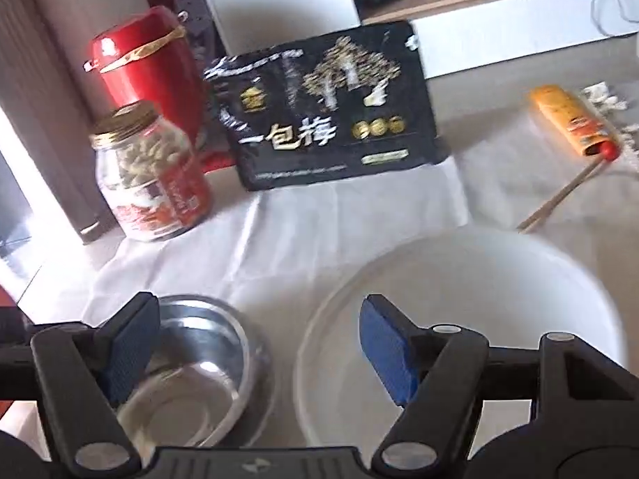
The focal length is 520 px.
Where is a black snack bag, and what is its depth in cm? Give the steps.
Pixel: (335, 108)
Opposite edges: (308, 38), (340, 179)
Span in pixels = sqrt((340 - 308)^2 + (179 - 38)^2) = 145 px
Actual span: about 16.0 cm
Distance from the camera = focal length * actual span / span in pixels = 520 * 16.0 / 145 = 57.4 cm
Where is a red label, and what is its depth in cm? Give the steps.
Pixel: (185, 192)
Opposite edges: (117, 220), (208, 186)
Span in pixels = sqrt((208 - 117)^2 + (220 - 186)^2) = 97 px
Actual span: about 11.6 cm
Distance from the camera = focal length * actual span / span in pixels = 520 * 11.6 / 97 = 62.2 cm
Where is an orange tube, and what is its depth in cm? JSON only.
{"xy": [572, 122], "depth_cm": 48.1}
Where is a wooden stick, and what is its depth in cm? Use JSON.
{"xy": [564, 194], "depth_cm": 41.9}
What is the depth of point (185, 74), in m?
1.384
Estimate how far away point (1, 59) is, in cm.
137.5
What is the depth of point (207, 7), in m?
1.705
